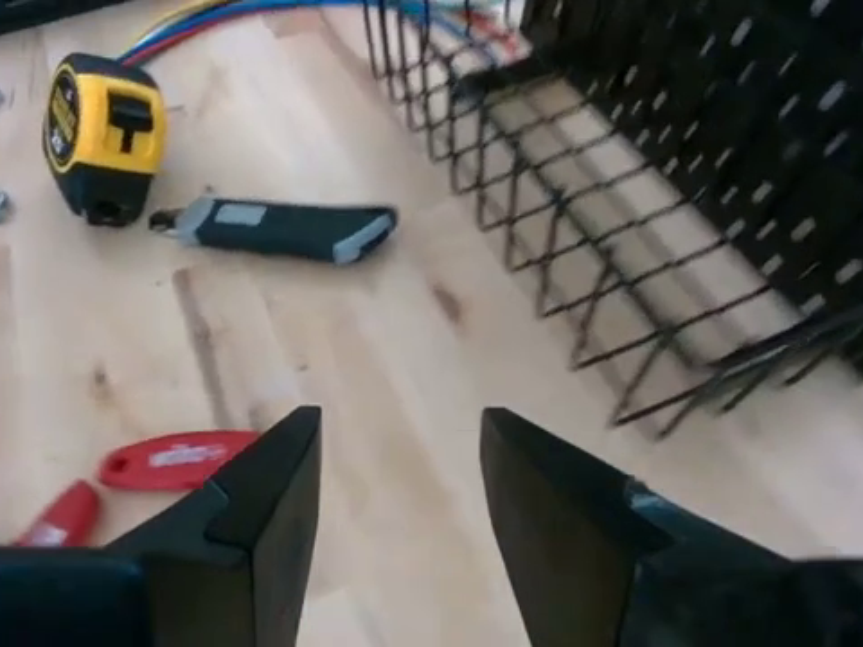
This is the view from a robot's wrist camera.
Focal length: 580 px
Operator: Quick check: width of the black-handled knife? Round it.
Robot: Close to 3 centimetres.
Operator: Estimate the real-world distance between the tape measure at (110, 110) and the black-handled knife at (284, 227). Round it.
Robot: The distance is about 11 centimetres.
